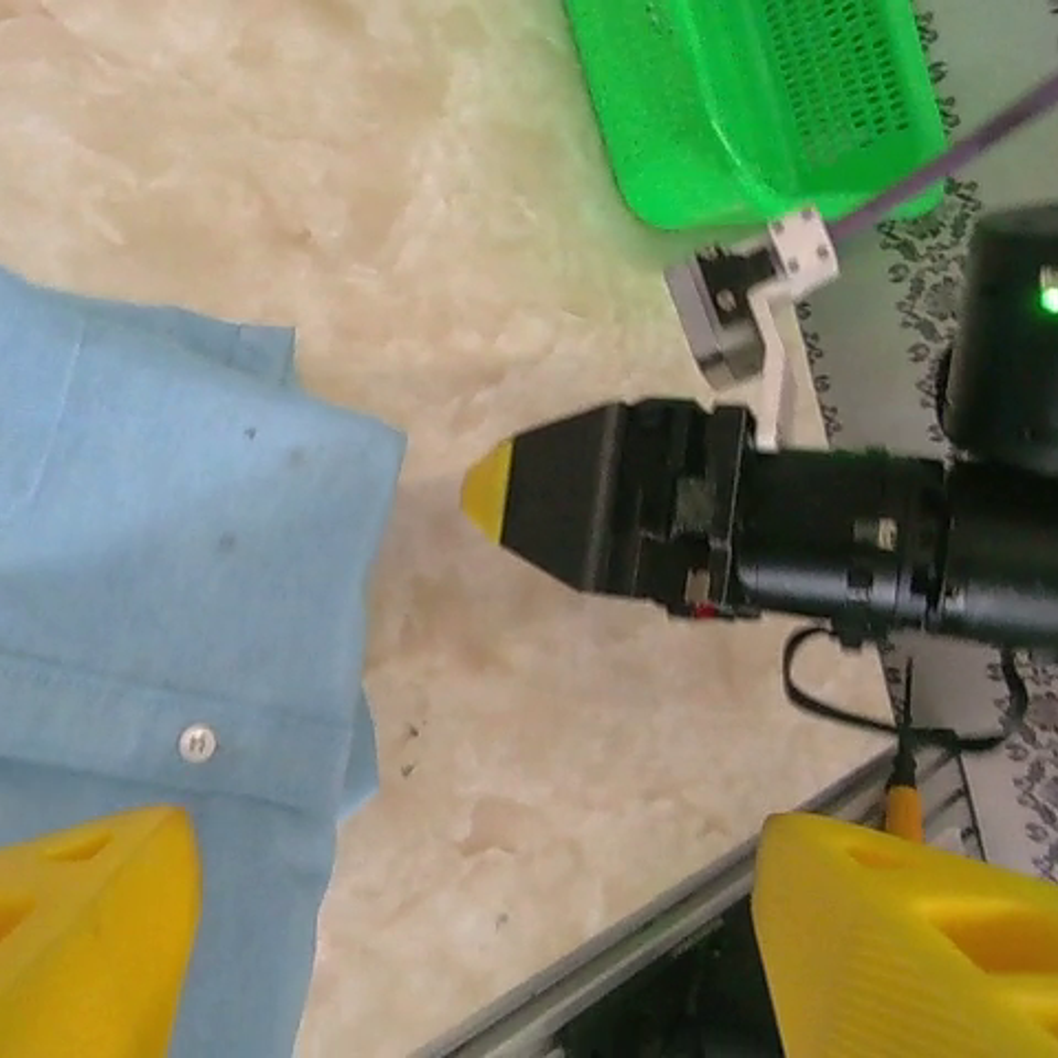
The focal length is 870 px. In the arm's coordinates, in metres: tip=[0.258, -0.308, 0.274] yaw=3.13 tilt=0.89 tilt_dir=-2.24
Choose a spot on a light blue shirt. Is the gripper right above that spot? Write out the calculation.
Light blue shirt: pixel (23, 552)
Going straight down, the gripper lands at: (56, 765)
Error right in the picture ~ -0.015 m
Error up in the picture ~ 0.064 m
Picture right, in the arm's axes = (cos(yaw), sin(yaw)) = (cos(3.13), sin(3.13)) = (-1.000, 0.012)
Picture up, in the arm's axes = (-sin(yaw), cos(yaw)) = (-0.012, -1.000)
Move = error right * picture right + error up * picture up = -0.015 * (-1.000, 0.012) + 0.064 * (-0.012, -1.000) = (0.014, -0.064) m
Target = tip + move = (0.258, -0.308) + (0.014, -0.064) = (0.272, -0.372) m
Length of the move = sqrt(0.014**2 + (-0.064)**2) = 0.066 m
Lined up (within 0.02 m)? 0.066 >= 0.02, so no
